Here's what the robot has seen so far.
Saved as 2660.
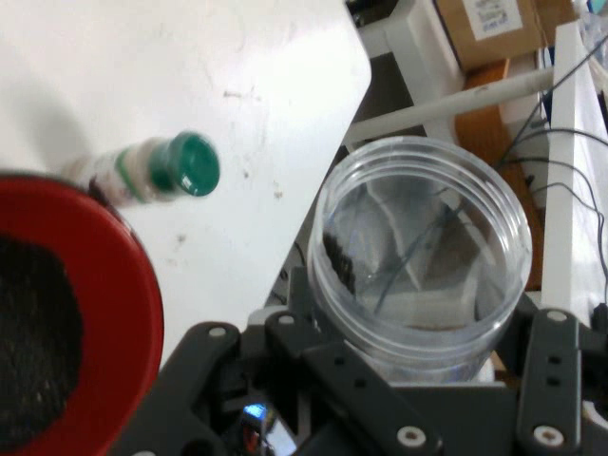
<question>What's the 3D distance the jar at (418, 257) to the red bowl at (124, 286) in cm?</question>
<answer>About 20.9 centimeters</answer>
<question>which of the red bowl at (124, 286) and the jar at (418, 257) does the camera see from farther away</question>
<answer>The red bowl</answer>
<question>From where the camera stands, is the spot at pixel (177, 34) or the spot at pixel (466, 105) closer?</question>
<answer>The spot at pixel (177, 34)</answer>
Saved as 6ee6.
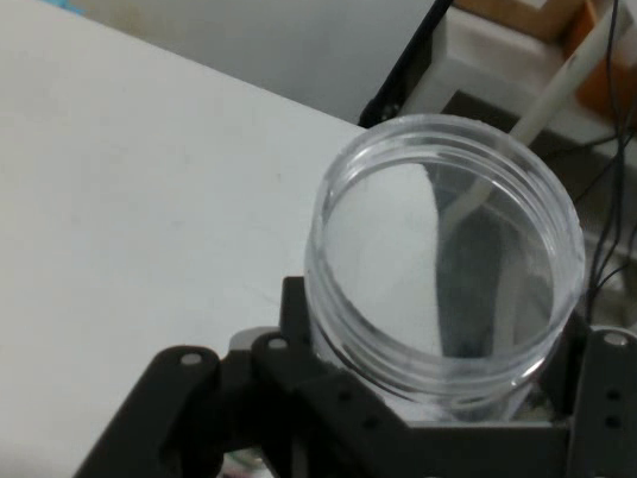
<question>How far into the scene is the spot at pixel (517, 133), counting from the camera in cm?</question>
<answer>About 120.4 centimeters</answer>
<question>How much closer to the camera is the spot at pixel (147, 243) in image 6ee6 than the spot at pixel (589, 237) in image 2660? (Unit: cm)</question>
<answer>16.9 centimeters</answer>
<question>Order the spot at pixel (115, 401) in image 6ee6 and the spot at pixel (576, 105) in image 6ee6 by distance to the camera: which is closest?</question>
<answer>The spot at pixel (115, 401) in image 6ee6</answer>
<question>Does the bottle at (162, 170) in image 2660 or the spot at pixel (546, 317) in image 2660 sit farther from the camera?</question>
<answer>The bottle at (162, 170) in image 2660</answer>
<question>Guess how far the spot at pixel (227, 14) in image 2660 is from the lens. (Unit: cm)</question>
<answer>About 51.2 centimeters</answer>
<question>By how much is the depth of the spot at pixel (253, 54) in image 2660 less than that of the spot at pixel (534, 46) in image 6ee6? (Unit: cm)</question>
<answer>75.7 centimeters</answer>
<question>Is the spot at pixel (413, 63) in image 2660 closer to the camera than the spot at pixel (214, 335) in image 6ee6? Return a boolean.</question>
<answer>False</answer>
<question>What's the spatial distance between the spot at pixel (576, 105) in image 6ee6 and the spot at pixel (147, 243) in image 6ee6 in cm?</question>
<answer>About 85.5 centimeters</answer>
